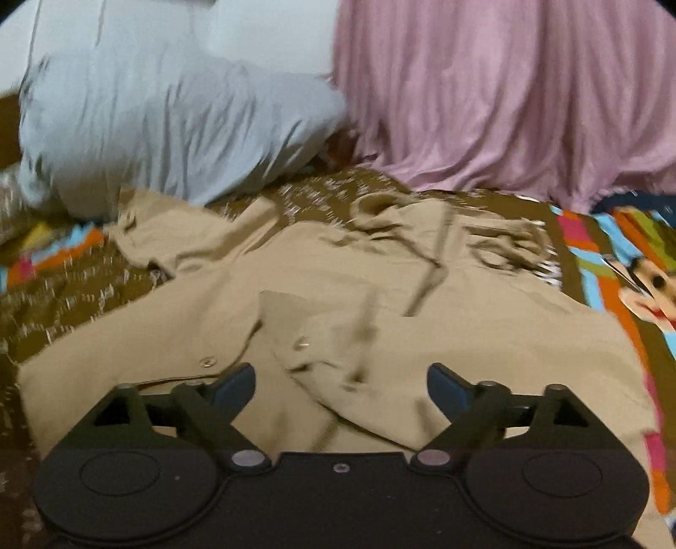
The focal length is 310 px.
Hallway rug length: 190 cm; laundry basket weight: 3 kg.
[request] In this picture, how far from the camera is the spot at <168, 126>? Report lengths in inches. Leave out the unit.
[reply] 21.6
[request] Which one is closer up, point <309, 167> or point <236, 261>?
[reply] point <236, 261>
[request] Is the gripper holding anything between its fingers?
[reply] No, the gripper's fingers are open and don't appear to be holding anything.
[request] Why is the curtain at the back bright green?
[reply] The curtain at the back is actually pink, not bright green.
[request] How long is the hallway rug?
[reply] The hallway rug is 190 cm long.
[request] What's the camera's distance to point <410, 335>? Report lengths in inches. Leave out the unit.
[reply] 11.9
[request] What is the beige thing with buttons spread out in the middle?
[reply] A beige garment, like a shirt or jacket
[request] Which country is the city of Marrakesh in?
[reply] Marrakesh is in Morocco.
